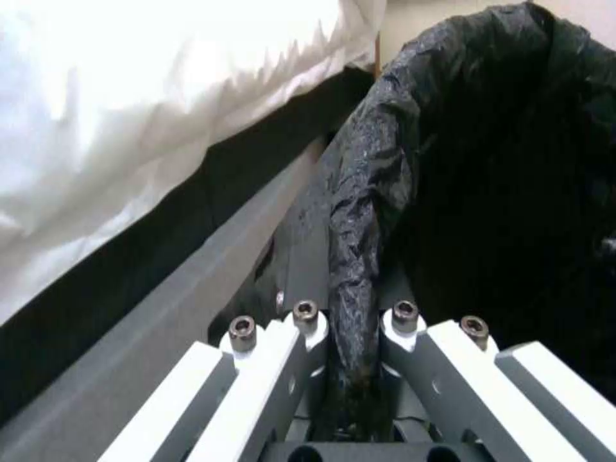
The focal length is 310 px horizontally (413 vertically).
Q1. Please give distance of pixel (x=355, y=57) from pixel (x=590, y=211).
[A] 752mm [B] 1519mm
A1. [A]

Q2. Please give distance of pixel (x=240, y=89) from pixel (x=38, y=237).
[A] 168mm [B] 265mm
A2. [B]

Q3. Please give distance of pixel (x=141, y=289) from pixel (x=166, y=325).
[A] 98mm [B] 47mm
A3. [B]

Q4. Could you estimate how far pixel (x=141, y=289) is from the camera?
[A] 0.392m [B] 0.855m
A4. [A]

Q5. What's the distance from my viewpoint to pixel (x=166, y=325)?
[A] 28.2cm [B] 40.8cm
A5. [B]

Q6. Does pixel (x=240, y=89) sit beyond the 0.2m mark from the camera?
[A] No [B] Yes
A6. [B]

